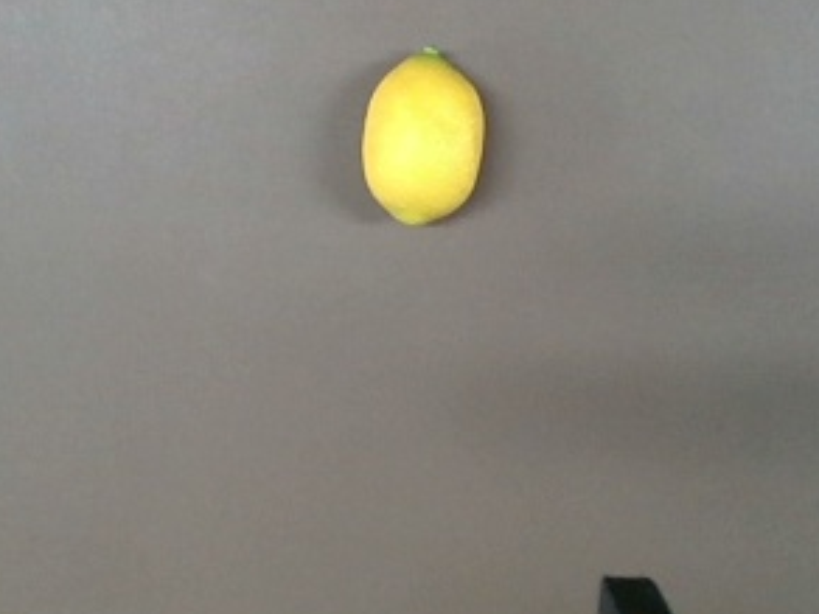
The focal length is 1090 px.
Tell me if the lemon near (424, 121) would slide into a 0.1m opening without touching the sides.
yep
How long is the lemon near (424, 121) in reality? I need it in m. Digits only.
0.089
Distance of the lemon near (424, 121) from the lens? I need it in m. Digits only.
0.549
